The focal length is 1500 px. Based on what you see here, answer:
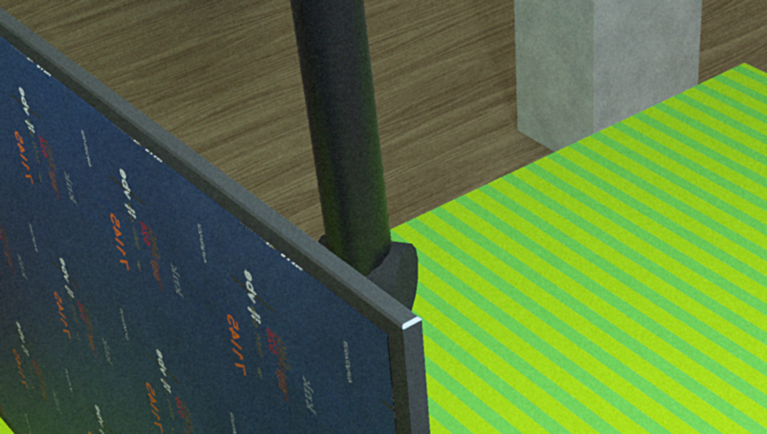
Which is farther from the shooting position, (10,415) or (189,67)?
(189,67)

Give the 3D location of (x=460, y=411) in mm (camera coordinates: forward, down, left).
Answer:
(1193, 155, -61)

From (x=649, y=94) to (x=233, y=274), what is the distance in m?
2.262

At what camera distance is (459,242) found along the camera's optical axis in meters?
1.385

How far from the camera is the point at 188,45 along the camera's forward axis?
10.940ft

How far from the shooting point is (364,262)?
1.053 metres

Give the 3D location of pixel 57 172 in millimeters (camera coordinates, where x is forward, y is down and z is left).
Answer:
(724, -22, 157)

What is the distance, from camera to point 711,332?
1251mm

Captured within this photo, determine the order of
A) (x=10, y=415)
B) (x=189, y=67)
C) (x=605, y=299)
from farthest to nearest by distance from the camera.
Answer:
(x=189, y=67) → (x=605, y=299) → (x=10, y=415)

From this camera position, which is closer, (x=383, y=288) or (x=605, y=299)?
(x=383, y=288)

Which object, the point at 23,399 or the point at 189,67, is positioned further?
the point at 189,67

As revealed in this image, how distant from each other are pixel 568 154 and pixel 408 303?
45.5 centimetres

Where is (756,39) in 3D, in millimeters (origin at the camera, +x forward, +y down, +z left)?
(3165, -374, -785)

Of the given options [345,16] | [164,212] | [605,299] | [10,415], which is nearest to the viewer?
[164,212]

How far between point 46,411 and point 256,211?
0.424m

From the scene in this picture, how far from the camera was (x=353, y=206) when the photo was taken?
1023 millimetres

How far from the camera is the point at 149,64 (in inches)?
128.87

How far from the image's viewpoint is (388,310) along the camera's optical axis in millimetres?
501

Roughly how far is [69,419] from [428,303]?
0.480 m

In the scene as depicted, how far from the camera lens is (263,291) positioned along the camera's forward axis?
22.65 inches

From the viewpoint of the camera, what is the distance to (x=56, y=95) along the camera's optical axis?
68.1 centimetres

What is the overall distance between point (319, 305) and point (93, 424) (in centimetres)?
35.4

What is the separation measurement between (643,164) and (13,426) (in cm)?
70.4
